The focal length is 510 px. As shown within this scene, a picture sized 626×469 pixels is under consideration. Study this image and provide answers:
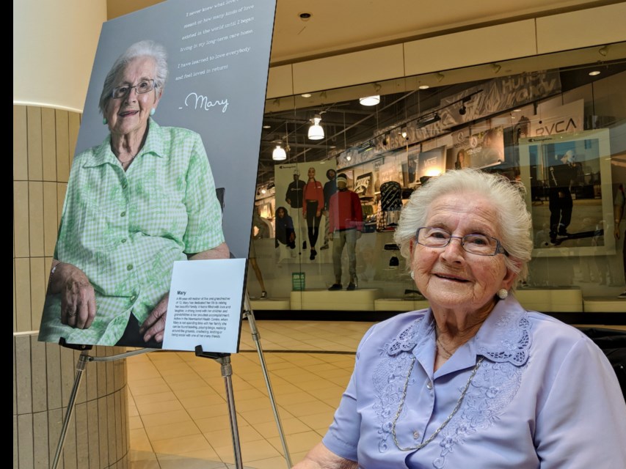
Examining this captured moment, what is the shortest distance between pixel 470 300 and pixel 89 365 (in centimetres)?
203

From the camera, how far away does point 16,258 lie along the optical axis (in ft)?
7.94

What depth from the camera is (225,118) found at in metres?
1.86

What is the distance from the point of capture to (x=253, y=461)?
121 inches

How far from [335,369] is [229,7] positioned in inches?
163

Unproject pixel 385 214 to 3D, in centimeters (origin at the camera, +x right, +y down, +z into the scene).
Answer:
(114, -32, 797)

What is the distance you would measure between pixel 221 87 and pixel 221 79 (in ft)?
0.10

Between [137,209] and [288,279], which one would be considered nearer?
[137,209]

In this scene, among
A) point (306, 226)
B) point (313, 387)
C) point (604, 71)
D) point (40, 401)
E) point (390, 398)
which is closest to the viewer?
point (390, 398)

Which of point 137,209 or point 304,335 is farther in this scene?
point 304,335

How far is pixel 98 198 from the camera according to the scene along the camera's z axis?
206 centimetres

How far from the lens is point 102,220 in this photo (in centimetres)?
203

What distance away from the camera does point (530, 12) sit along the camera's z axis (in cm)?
621

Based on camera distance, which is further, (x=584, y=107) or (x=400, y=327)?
(x=584, y=107)

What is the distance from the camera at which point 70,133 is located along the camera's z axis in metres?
2.59

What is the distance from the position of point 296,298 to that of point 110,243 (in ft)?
22.1

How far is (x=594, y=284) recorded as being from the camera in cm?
673

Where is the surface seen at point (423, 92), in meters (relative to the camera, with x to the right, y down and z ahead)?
(1.58, -2.04, 7.31)

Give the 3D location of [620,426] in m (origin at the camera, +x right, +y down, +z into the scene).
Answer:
(0.61, 0.38, 1.00)

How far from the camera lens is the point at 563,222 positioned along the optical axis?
22.4ft

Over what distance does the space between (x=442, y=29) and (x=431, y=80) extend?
71 centimetres

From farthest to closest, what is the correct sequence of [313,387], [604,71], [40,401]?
[604,71]
[313,387]
[40,401]

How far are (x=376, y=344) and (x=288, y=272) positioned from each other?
289 inches
